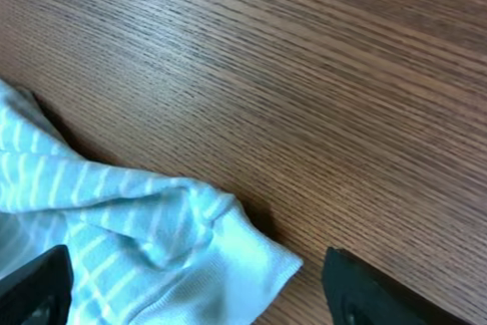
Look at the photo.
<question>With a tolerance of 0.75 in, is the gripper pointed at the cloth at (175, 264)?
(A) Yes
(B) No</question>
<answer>B</answer>
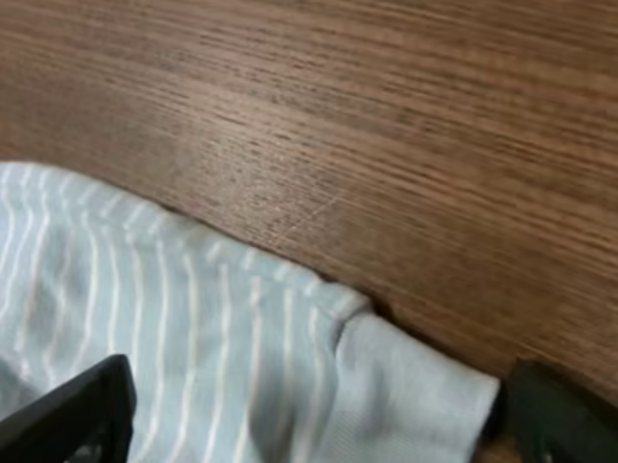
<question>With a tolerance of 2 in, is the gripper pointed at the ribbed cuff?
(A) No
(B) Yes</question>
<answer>B</answer>
